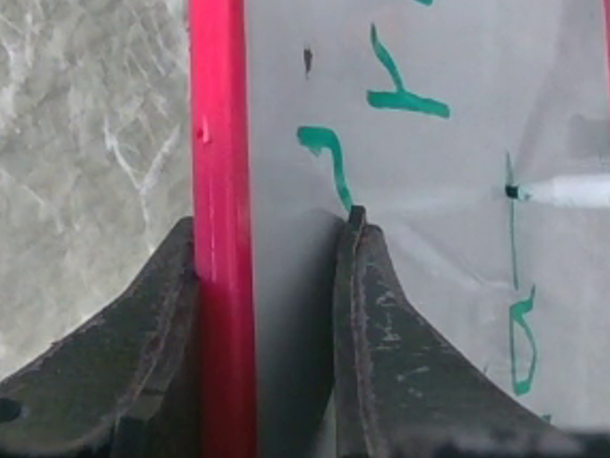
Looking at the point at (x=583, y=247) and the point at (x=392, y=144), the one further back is the point at (x=583, y=247).
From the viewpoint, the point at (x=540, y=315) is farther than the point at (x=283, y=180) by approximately 115 mm.
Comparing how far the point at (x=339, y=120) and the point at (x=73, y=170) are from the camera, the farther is the point at (x=73, y=170).
